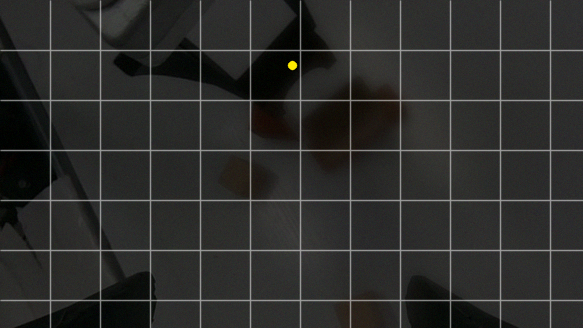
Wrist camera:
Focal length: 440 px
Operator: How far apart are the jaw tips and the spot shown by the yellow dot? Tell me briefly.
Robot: I'd put it at 0.18 meters.
